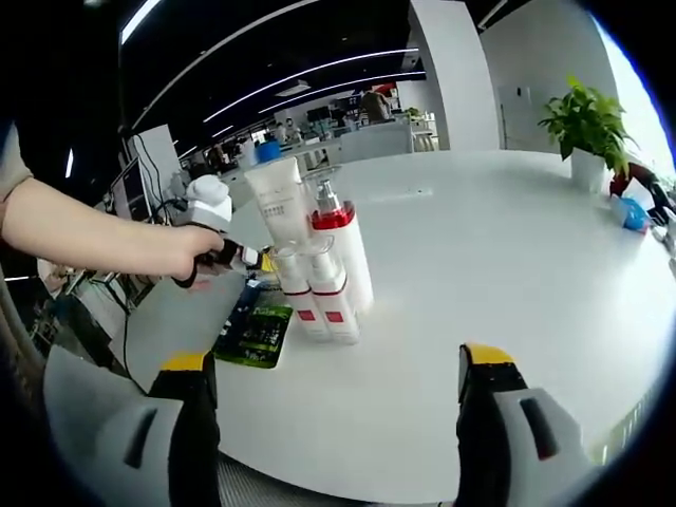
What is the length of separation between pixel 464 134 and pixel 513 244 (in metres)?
2.485

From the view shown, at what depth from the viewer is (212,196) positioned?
0.251 meters

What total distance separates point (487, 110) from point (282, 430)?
2.969m

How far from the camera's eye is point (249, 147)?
8.488 feet

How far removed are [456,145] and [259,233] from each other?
2521 millimetres

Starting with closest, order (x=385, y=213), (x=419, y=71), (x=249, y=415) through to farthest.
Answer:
(x=249, y=415)
(x=385, y=213)
(x=419, y=71)

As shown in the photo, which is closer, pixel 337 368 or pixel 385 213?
pixel 337 368

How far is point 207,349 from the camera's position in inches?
10.15

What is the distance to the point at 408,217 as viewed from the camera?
432mm

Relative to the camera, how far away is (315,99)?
180.30 inches

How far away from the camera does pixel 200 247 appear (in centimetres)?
22.7

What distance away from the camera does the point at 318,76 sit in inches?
162.61

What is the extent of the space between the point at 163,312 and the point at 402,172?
812 mm

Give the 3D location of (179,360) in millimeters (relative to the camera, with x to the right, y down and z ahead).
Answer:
(-72, 49, 74)

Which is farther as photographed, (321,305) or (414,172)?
(414,172)

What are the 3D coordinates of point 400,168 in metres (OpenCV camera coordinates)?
(0.240, -0.315, 0.767)

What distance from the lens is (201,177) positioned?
24.6cm

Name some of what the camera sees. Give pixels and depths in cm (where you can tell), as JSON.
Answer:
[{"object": "dark green packet", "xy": [254, 327], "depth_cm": 27.0}, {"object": "red collar", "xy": [335, 219], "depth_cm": 19.8}, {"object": "potted plant", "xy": [586, 132]}, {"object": "white tube", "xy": [277, 201], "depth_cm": 20.6}]
